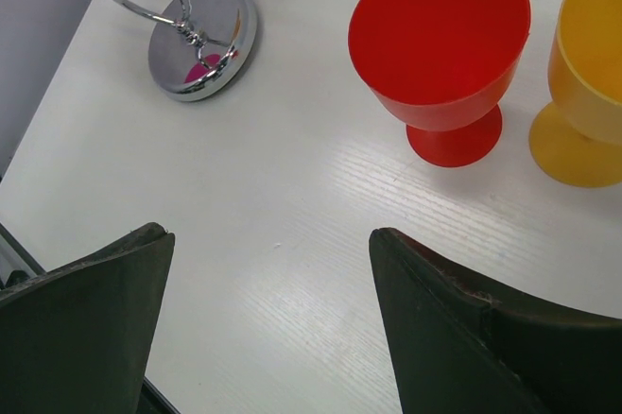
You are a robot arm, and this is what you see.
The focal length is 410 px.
1. For a person standing opposite the camera and facing it, which side of the yellow cup seen at column 612, row 113 is the red plastic goblet seen at column 440, row 25 on from their point of view, left or right?
[A] right [B] left
A
2. If this photo were cropped to just its right half, would most of the red plastic goblet seen at column 440, row 25 survive the crop?
[A] yes [B] no
A
